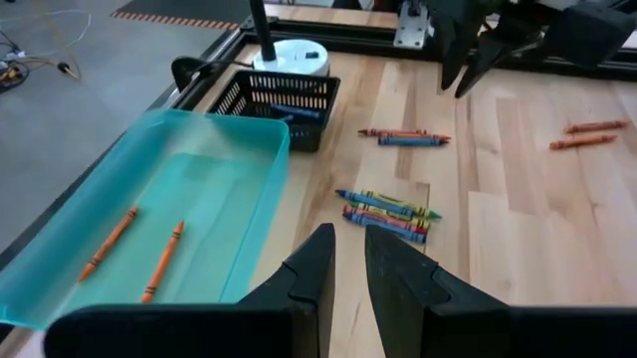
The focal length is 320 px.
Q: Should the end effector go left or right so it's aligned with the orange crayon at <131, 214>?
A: left
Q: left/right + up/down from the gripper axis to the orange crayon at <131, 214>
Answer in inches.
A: 8.9 inches to the left, then 4.1 inches down
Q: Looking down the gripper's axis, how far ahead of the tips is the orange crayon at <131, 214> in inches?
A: approx. 9.1 inches
